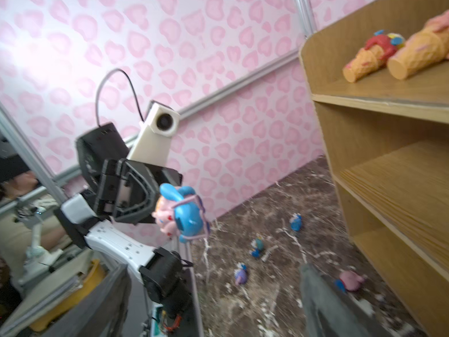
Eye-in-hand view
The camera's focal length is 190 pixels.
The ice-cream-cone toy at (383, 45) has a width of 3 cm.
